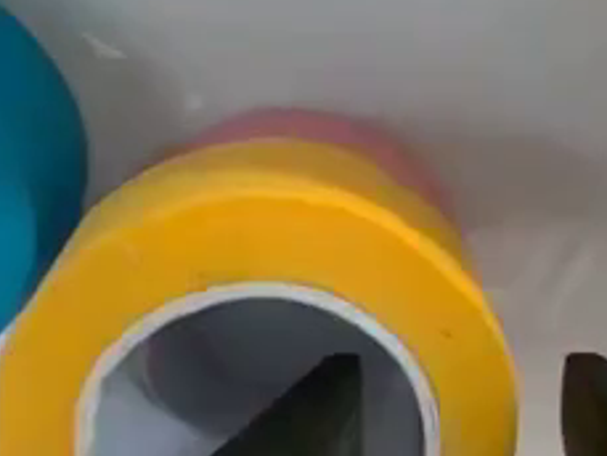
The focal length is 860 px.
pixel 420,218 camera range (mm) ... 96
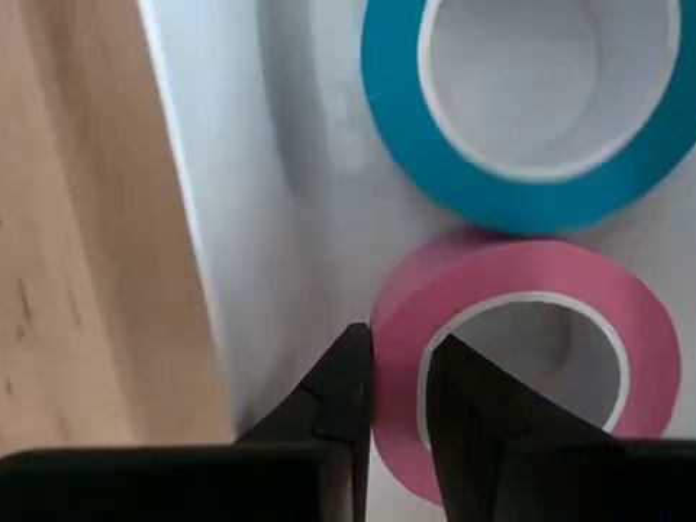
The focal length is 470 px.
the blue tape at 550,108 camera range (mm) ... 96
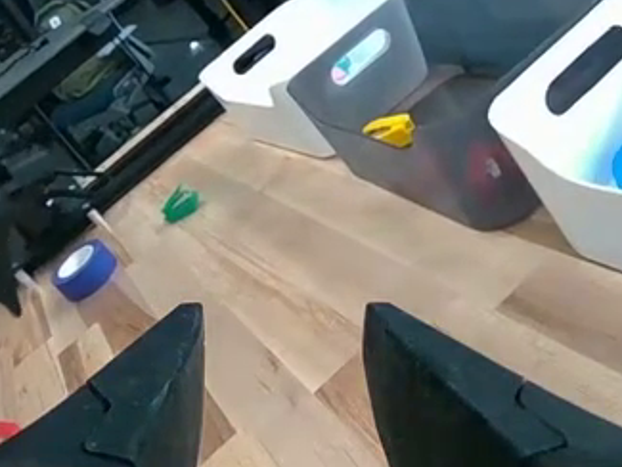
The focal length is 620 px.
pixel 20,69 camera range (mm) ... 1178
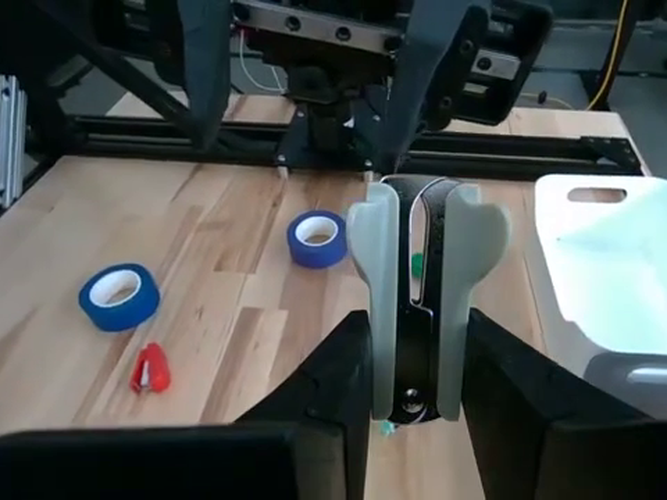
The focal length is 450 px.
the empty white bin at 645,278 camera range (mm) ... 412
